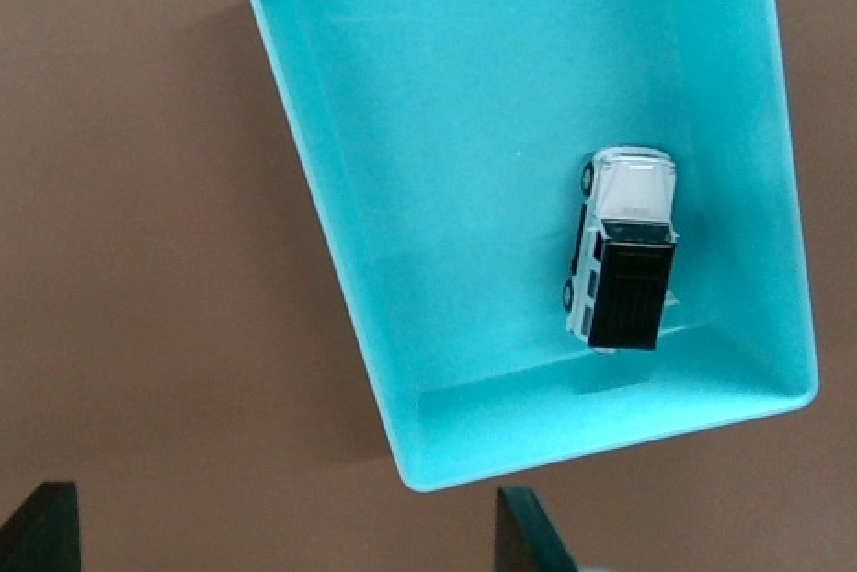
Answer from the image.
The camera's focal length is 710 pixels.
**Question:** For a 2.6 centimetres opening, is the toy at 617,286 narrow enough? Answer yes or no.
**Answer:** No

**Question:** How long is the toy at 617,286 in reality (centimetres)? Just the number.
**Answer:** 12.8

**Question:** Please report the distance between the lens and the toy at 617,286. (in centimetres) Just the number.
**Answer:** 43.3

